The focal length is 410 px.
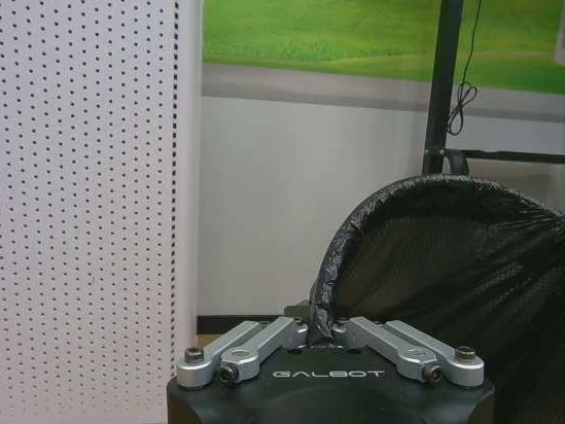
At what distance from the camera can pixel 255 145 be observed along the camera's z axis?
3.760ft

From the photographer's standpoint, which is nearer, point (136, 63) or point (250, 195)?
point (136, 63)

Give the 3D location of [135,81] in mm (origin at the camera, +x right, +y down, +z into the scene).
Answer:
(-209, -185, 586)

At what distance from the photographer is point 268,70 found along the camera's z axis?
1.117 m

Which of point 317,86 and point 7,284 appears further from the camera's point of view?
point 317,86

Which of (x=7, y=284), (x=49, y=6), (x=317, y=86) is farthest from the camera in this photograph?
(x=317, y=86)

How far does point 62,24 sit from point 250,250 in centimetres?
76.3

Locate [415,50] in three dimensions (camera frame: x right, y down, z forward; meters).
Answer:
(0.382, -0.463, 1.159)

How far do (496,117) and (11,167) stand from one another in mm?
1244

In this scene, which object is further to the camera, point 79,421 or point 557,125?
point 557,125

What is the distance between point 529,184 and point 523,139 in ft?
0.488

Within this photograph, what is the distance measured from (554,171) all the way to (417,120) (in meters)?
0.509

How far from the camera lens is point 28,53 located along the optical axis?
560mm

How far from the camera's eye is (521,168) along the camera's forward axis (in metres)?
1.263

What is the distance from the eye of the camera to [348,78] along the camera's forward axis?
1.148 meters

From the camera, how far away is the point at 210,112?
43.77 inches

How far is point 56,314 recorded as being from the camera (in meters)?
0.622

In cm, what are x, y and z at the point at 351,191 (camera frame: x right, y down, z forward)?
(20.6, -5.9, 120.5)

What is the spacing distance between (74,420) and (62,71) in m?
0.539

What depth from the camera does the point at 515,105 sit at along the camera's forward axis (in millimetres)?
1226

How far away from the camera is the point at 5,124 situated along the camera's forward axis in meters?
0.571

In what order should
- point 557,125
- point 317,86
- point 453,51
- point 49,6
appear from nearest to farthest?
point 49,6 < point 453,51 < point 317,86 < point 557,125

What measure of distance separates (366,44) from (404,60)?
12.1 centimetres
